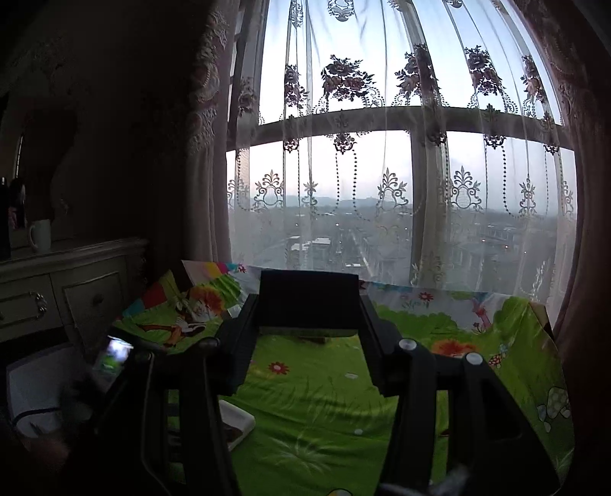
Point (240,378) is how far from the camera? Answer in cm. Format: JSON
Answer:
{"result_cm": 7.5}
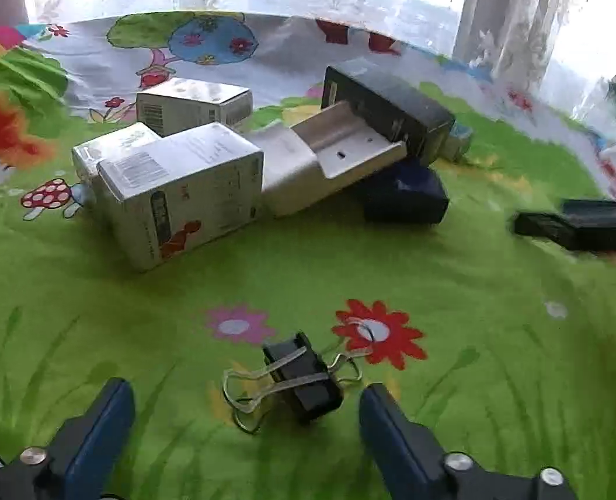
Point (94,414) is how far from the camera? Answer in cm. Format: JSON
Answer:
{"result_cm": 7.5}
